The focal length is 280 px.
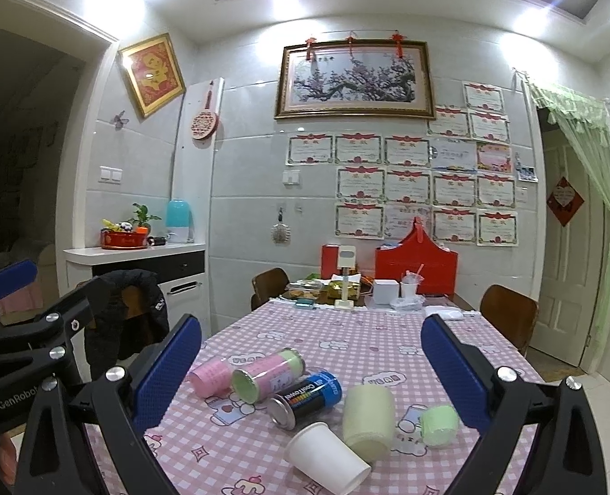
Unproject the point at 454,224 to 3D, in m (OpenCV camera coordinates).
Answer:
(0.813, -0.123, 1.350)

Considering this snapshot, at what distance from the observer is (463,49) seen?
1213 millimetres

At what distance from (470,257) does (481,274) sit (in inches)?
4.99

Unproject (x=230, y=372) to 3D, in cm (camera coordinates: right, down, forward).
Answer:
(-13.5, 22.7, 45.0)

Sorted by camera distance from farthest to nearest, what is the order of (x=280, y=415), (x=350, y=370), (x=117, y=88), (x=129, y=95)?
(x=129, y=95) > (x=117, y=88) > (x=350, y=370) > (x=280, y=415)

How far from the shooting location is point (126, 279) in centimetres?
97.8

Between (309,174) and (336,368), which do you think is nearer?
(336,368)

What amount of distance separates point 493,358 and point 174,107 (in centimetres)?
222.4

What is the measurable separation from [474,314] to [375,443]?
81.5 cm

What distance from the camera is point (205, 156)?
1.690 m

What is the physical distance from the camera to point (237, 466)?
0.267m

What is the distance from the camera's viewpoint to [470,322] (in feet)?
2.625

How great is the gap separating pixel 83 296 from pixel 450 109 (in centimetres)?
173.4

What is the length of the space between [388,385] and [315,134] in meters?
1.401

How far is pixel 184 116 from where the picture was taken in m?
1.712

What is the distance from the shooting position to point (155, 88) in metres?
1.409

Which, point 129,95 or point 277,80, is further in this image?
point 277,80

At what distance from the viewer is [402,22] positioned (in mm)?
1298

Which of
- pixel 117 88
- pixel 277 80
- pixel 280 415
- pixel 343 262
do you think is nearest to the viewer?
pixel 280 415

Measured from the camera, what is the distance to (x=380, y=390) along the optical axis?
0.357 meters

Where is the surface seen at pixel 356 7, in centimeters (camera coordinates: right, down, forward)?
(33.8, -161.2, 130.5)

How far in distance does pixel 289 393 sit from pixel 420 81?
167.4 cm

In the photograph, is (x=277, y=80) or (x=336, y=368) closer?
(x=336, y=368)
